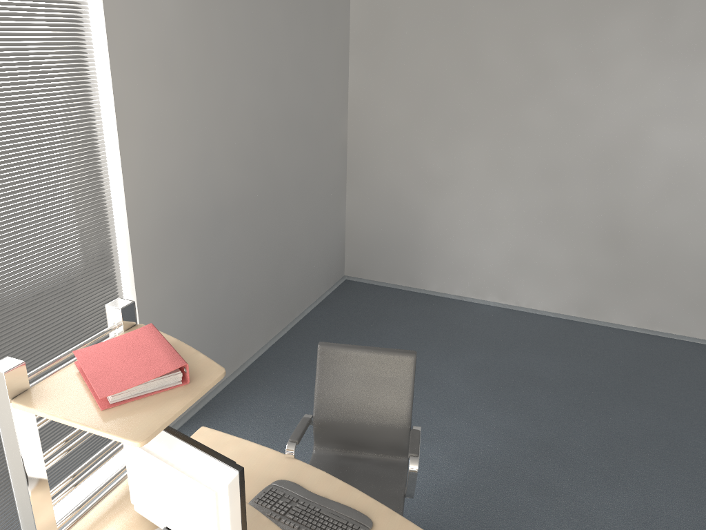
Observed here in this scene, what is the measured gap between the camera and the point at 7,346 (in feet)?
9.28

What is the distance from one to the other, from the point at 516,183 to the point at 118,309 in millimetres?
4196

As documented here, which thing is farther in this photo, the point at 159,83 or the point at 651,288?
the point at 651,288

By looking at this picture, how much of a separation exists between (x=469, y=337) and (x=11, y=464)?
13.3ft

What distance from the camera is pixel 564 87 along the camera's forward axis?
5.13 meters

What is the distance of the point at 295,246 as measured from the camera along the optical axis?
531cm

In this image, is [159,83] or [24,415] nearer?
[24,415]

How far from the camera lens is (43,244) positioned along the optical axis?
2.92m

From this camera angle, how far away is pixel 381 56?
5.62m

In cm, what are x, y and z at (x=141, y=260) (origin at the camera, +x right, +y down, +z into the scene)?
(-121, -3, 349)

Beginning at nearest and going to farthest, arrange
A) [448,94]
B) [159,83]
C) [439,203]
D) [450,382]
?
[159,83] → [450,382] → [448,94] → [439,203]

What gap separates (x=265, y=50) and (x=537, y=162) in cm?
256

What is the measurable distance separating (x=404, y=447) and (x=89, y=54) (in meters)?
2.47

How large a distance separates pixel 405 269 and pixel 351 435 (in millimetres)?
3370

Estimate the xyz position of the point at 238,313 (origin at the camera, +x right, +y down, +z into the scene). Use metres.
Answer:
(-0.86, 0.36, 4.59)

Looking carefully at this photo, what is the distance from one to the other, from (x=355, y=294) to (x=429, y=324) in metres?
0.93

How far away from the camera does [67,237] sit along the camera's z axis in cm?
305

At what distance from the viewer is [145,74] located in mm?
3280

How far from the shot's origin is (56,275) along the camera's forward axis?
119 inches

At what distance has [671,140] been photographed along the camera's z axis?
495 cm

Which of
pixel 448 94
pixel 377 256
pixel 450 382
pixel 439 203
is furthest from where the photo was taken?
pixel 377 256

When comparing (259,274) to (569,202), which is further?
(569,202)

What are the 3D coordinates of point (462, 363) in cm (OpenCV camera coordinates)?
(89, 79, 493)
